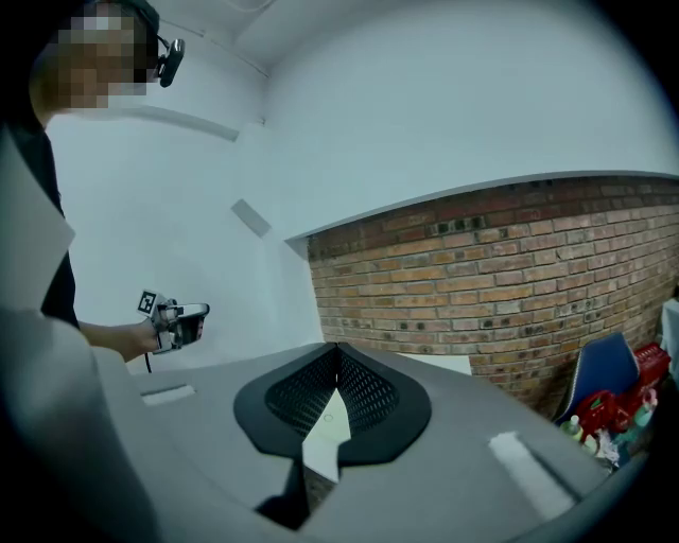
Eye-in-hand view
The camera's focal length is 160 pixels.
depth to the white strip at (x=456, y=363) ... 52.6 centimetres
